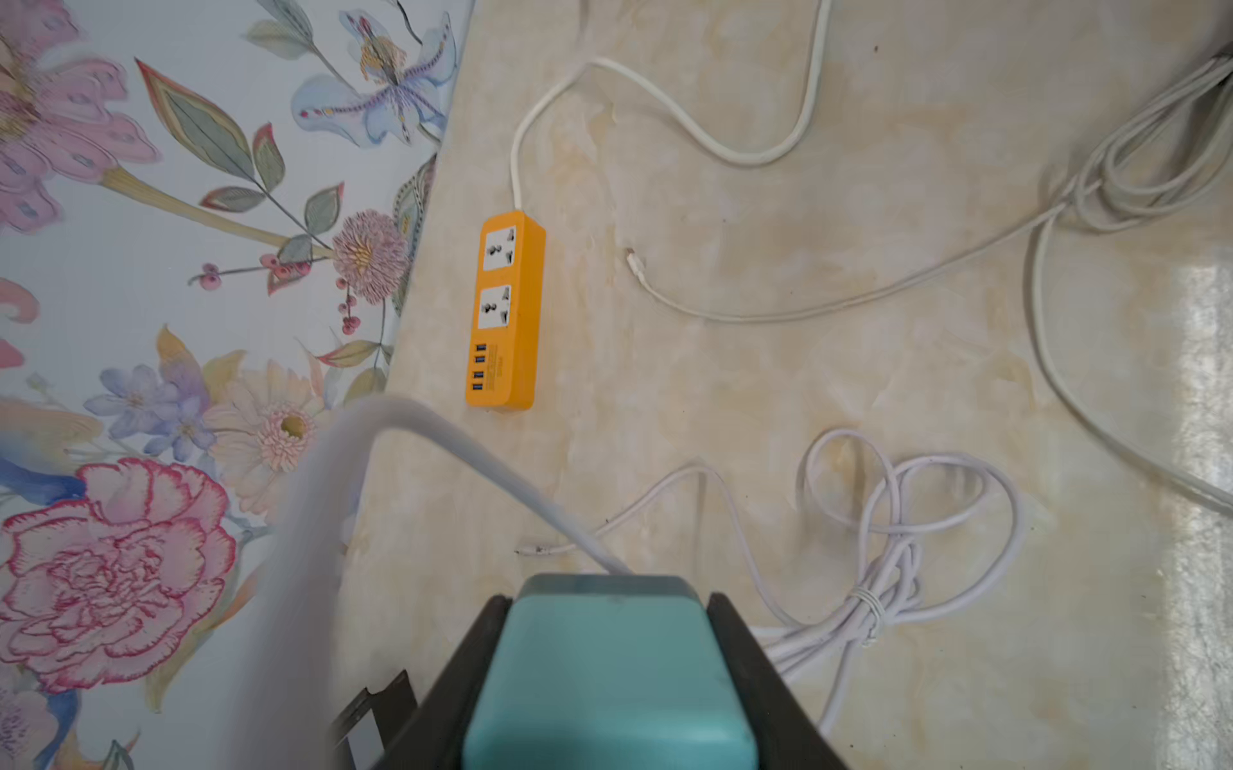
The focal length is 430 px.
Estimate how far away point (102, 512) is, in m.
0.31
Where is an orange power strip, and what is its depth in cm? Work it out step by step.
Position in the image: (503, 354)
Edges: (498, 408), (514, 211)
Size in the image = √((514 - 498)² + (408 - 211)²) = 198 px
True size ≈ 16.0 cm
Depth = focal length × true size / size in the image = 430 × 16.0 / 198 = 34.7 cm
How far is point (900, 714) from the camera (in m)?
0.22
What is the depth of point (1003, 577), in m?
0.21
